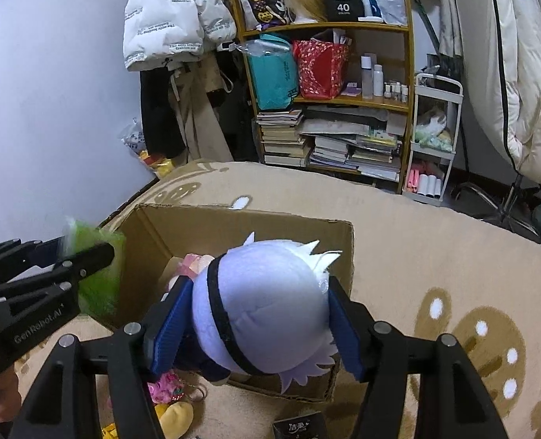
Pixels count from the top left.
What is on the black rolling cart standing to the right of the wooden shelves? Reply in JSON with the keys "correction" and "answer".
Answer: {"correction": "the cart is white, not black", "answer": "it holds a plastic bag and some pink and white bottles or tubes"}
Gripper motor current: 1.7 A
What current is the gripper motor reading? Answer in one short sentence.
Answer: The gripper motor current reads 1.7 A.
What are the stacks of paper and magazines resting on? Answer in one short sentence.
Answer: They are resting on a shelf of the wooden shelving unit.
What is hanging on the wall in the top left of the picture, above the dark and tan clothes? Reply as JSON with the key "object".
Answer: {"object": "white puffy jacket"}
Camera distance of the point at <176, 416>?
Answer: Estimated at 14.6 cm.
